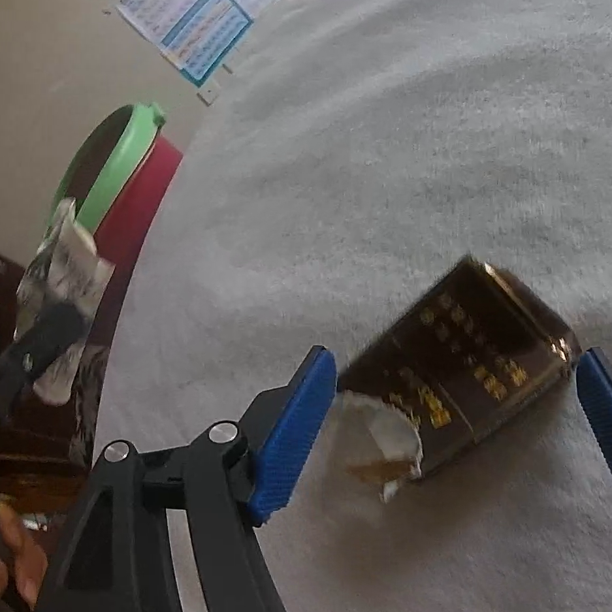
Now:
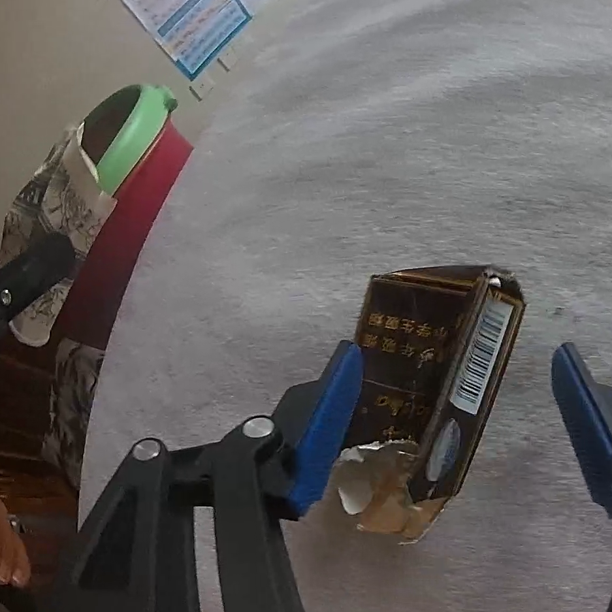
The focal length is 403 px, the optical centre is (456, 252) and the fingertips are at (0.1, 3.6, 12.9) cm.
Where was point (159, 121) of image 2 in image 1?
[150, 136]
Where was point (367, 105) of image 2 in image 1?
[323, 107]
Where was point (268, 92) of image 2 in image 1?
[246, 99]
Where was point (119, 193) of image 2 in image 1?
[117, 202]
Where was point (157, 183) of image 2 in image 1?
[152, 189]
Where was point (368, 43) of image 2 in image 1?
[334, 44]
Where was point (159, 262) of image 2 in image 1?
[154, 263]
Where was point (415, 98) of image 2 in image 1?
[361, 98]
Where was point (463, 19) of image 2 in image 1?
[417, 15]
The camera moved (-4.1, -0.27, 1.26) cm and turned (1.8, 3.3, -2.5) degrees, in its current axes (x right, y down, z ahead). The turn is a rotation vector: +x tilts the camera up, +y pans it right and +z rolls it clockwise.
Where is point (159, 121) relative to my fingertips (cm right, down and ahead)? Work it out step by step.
Same point in image 1: (150, 136)
Lens distortion: too large to triangulate
Depth by eye ≈ 21.5 cm
Right of the camera ≈ -20.9 cm
Down from the camera ≈ -9.2 cm
From the fingertips = (right, down, depth) − fingertips = (-20.9, -9.2, 21.5) − (0.1, 3.6, 12.9) = (-21.0, -12.8, 8.6) cm
Between the fingers? no
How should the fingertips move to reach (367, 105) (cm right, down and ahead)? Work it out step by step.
Same point in image 1: (323, 107)
Lens distortion: too large to triangulate
Depth by eye ≈ 20.8 cm
Right of the camera ≈ -4.9 cm
Down from the camera ≈ -8.1 cm
From the fingertips = (right, down, depth) − fingertips = (-4.9, -8.1, 20.8) − (0.1, 3.6, 12.9) = (-5.0, -11.7, 7.9) cm
Between the fingers? no
